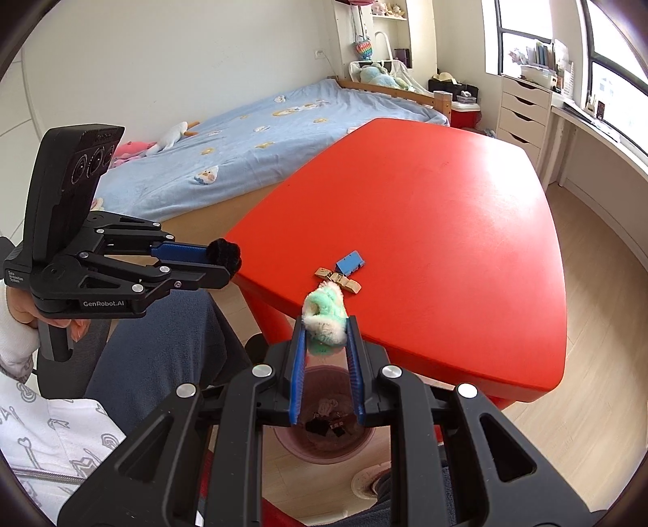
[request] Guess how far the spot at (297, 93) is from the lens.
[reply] 145.4 cm
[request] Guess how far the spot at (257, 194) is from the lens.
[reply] 76.6 cm
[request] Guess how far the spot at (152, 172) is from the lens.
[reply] 94.4 cm
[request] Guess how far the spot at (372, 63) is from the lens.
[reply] 132.4 cm
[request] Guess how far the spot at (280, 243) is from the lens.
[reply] 35.3 cm
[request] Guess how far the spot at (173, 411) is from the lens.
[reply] 5.3 cm
